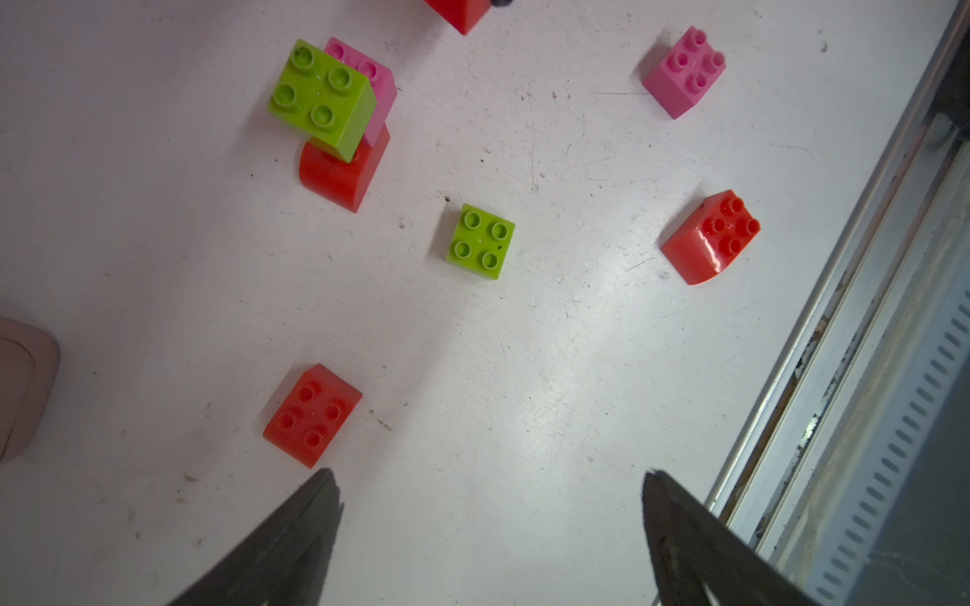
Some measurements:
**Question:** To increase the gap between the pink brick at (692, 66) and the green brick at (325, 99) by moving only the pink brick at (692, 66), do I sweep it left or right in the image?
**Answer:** right

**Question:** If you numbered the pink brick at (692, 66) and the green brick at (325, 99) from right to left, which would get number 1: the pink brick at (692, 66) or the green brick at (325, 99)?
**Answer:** the pink brick

